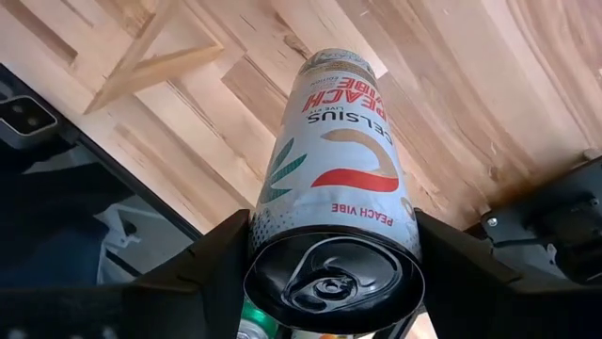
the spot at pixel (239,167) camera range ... 357 mm
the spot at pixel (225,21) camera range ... 282 mm
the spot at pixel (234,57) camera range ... 298 mm
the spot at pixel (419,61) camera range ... 274 mm
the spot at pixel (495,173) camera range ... 314 mm
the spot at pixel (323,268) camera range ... 85 mm
